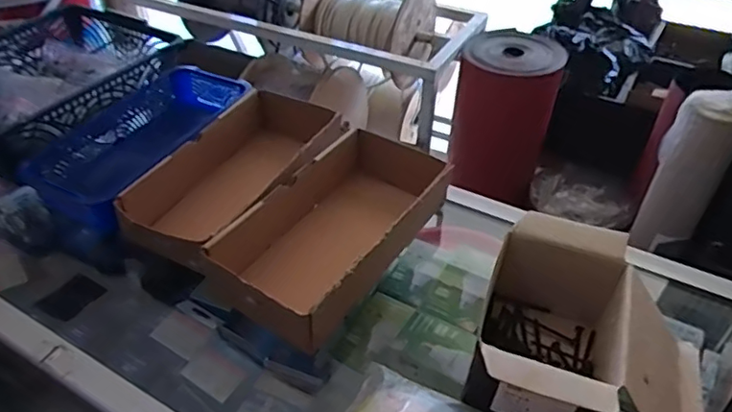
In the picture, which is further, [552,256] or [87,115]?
[87,115]

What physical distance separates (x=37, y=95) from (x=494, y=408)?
673 mm

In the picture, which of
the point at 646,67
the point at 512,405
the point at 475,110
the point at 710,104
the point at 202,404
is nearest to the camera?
the point at 512,405

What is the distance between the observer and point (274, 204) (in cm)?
55.2

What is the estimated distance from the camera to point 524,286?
1.624ft

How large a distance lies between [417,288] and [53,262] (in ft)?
1.441

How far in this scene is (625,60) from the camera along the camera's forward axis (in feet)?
5.463

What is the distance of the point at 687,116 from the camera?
1151mm

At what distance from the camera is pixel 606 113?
159.2 cm

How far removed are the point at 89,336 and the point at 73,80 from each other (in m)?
0.355

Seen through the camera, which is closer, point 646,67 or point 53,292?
point 53,292

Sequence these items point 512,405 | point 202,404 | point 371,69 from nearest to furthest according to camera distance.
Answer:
1. point 512,405
2. point 202,404
3. point 371,69

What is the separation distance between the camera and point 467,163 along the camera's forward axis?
1550 millimetres

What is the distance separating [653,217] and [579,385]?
40.92 inches

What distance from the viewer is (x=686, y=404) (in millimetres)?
429

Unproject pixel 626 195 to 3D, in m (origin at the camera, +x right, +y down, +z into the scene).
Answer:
(0.693, -0.027, 1.575)

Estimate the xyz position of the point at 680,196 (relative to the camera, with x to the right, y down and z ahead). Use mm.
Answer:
(647, -19, 1226)

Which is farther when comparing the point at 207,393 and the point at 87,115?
the point at 87,115

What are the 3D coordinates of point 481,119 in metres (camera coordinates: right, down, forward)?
(0.292, -0.220, 1.493)

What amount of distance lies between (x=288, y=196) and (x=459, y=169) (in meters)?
1.042

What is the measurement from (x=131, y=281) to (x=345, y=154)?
29.5cm

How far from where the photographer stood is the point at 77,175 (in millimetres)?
630

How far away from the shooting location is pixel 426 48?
60.60 inches
